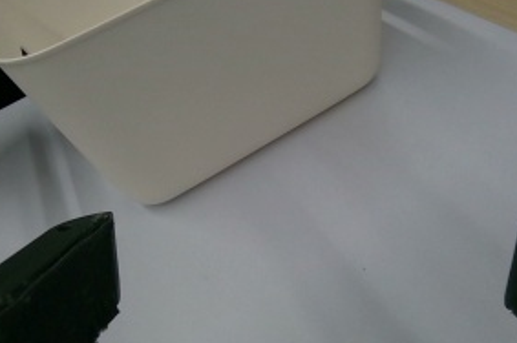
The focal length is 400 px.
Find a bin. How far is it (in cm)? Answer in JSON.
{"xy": [174, 68], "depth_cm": 23.4}
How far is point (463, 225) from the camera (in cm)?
24.7
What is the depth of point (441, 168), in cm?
27.5
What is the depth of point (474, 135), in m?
0.285
